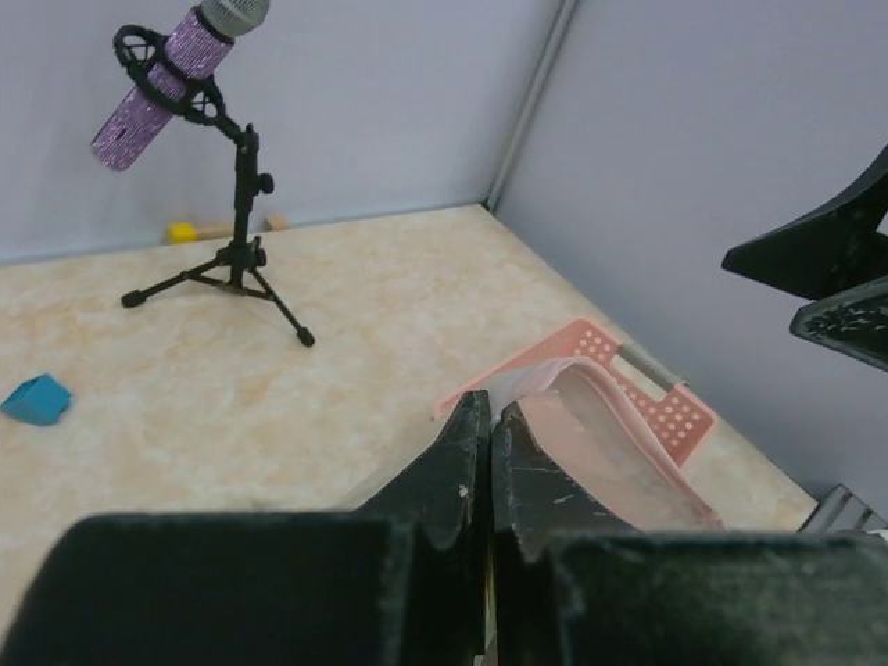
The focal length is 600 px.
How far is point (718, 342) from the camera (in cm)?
88.6
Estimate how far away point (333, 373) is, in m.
0.66
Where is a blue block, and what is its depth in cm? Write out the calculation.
Pixel: (35, 405)
Opposite edges: (20, 386), (55, 421)
Size in pixels = √((55 − 20)² + (421 − 386)²) = 49 px
True size ≈ 4.0 cm
Distance from the camera = focal length × true size ÷ size in pixels = 600 × 4.0 ÷ 49 = 49.0 cm
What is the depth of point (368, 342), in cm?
71.5
